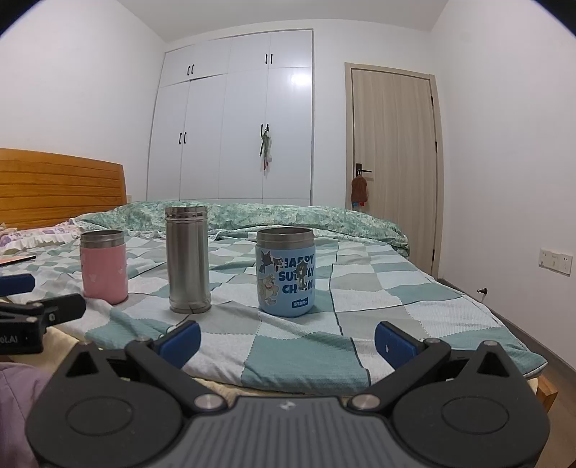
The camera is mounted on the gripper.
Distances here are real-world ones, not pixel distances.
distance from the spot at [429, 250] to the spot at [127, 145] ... 3005 millimetres
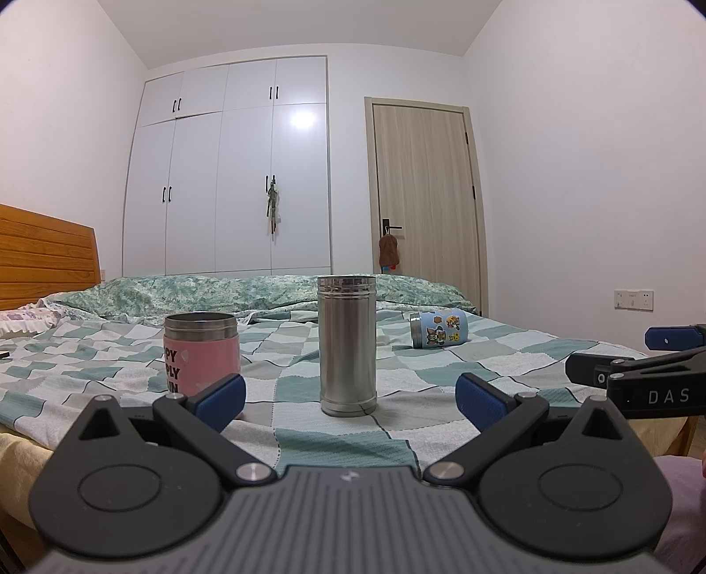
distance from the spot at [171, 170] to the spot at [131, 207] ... 454 millimetres
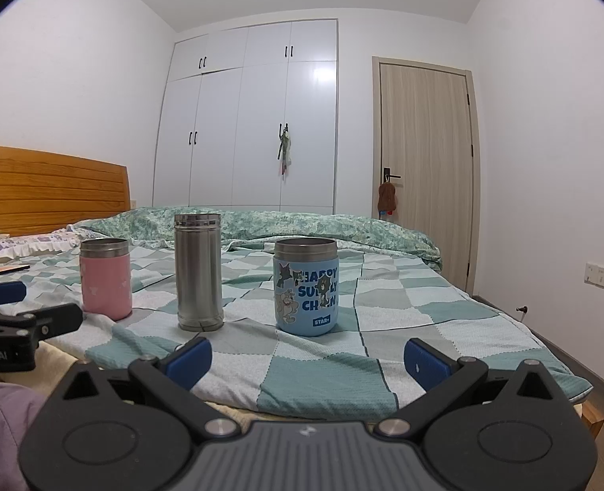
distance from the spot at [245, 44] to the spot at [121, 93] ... 1218 millimetres
